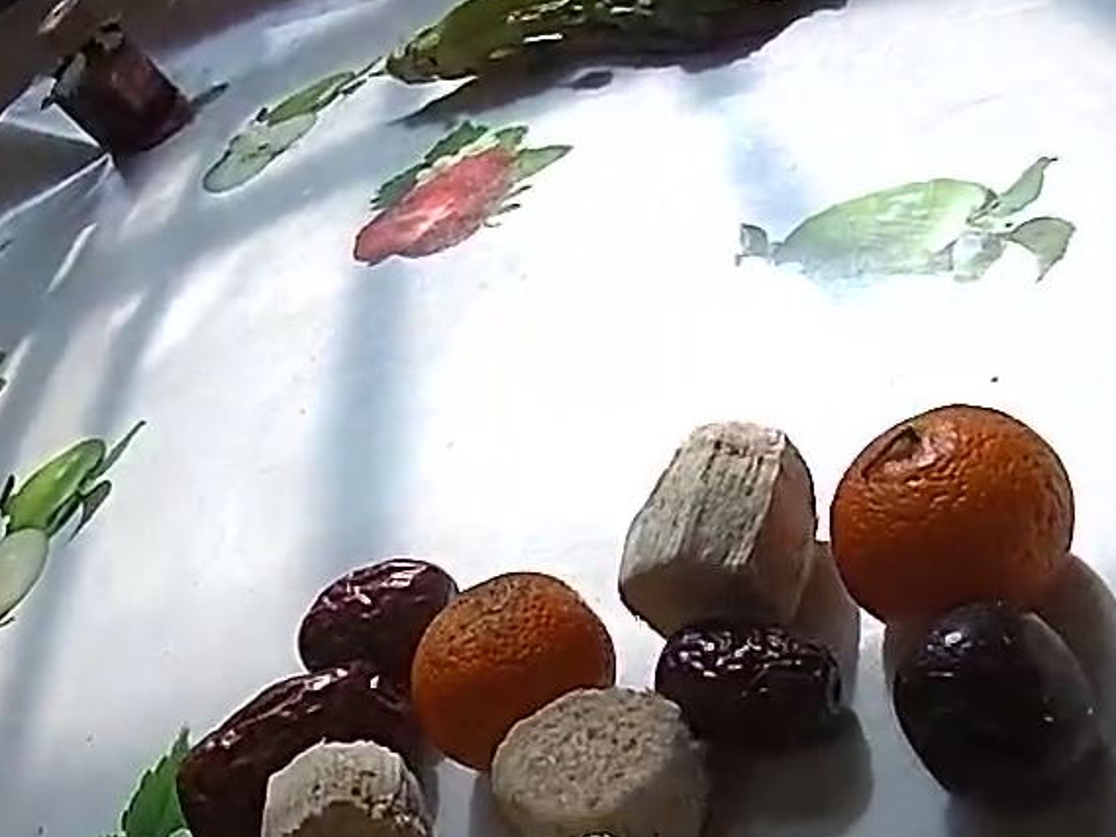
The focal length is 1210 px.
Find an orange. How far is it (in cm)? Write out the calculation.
Location: (958, 502)
Edge pixels: (831, 525), (1074, 494)
Size in the image = √((1074 - 831)² + (525 - 494)²) = 245 px
Real size ≈ 3.5 cm
Distance = focal length × real size / size in the image = 1210 × 3.5 / 245 = 17.3 cm
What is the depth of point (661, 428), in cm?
23.5
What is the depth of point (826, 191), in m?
0.272
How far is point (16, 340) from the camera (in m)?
0.465
